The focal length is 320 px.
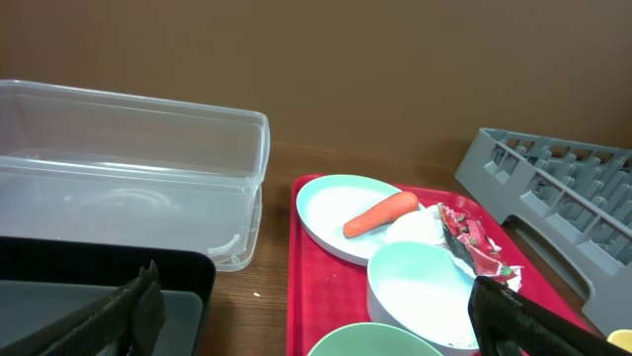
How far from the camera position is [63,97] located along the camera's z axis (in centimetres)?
38.5

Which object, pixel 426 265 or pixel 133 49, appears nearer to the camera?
pixel 426 265

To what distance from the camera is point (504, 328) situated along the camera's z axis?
0.256 feet

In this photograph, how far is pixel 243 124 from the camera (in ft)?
1.379

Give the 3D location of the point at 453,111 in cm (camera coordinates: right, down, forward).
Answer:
(26.1, -12.9, 60.8)

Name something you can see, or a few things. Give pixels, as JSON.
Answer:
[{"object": "tub", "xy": [129, 169]}]

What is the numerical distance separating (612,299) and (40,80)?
0.854 m

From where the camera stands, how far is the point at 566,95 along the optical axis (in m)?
0.605

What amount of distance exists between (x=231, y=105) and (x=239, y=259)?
33.8 centimetres

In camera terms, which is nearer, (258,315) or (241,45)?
(258,315)

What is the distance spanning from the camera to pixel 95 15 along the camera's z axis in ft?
1.614

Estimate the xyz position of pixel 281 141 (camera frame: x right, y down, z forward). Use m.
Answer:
(-0.066, -0.071, 0.615)

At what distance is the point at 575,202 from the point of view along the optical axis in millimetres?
391

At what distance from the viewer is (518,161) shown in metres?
0.475

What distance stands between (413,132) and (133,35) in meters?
0.515

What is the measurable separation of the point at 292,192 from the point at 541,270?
1.119 ft

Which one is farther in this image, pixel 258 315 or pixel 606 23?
pixel 606 23

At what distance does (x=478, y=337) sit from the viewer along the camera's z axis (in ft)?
0.298
